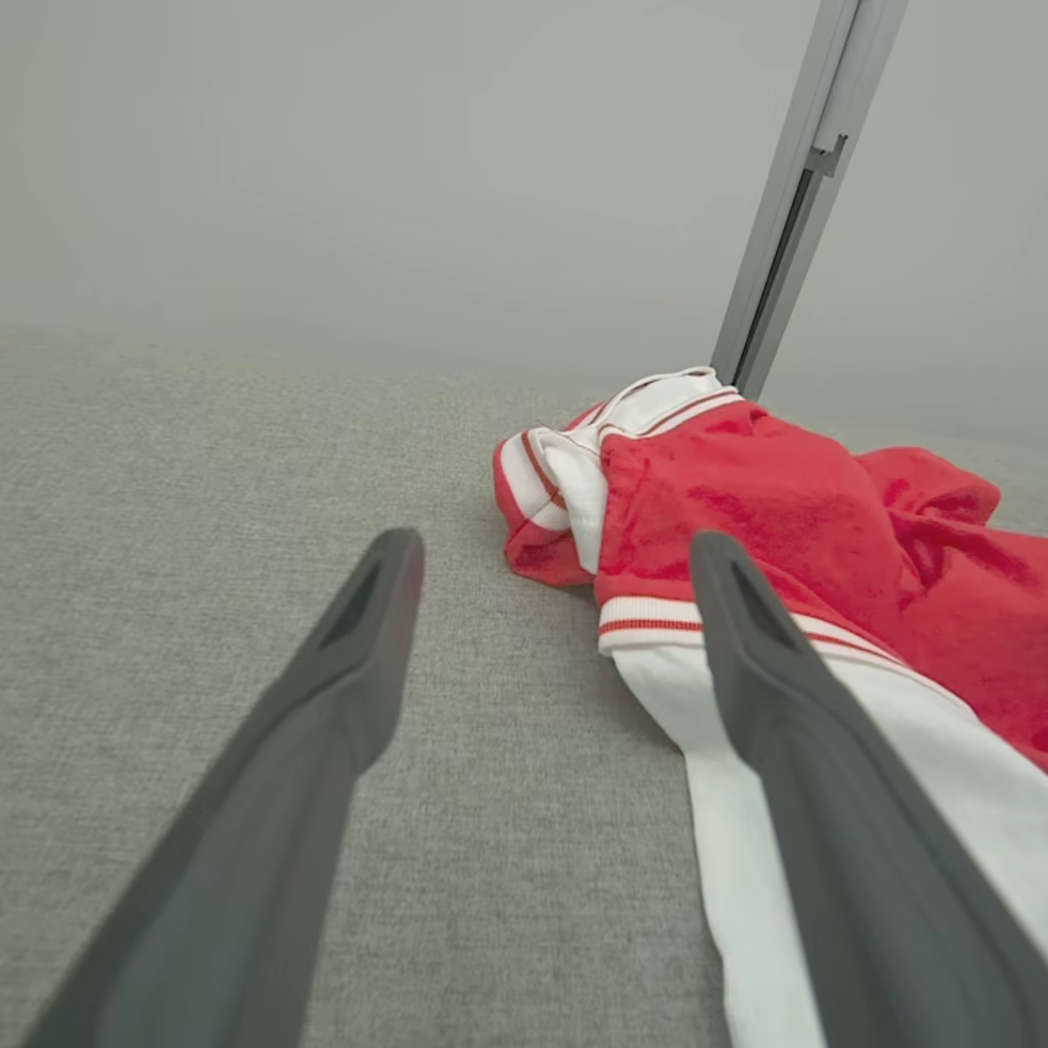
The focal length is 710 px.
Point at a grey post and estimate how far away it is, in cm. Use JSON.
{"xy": [747, 351], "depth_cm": 76.1}
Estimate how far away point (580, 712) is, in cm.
20.7
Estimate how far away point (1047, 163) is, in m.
0.64
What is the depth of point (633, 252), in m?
0.66
